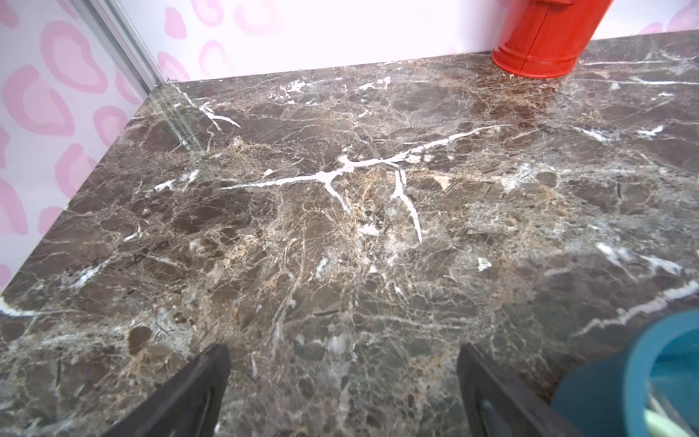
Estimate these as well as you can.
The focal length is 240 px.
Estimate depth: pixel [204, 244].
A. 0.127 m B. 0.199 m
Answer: B.
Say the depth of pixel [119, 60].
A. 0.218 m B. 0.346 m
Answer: B.
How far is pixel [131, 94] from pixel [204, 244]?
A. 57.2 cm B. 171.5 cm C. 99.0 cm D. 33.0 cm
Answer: D.
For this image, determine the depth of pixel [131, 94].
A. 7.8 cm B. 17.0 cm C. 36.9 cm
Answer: C.
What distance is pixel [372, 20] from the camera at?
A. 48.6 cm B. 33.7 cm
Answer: B.
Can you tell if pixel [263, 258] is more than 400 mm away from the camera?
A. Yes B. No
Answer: B.
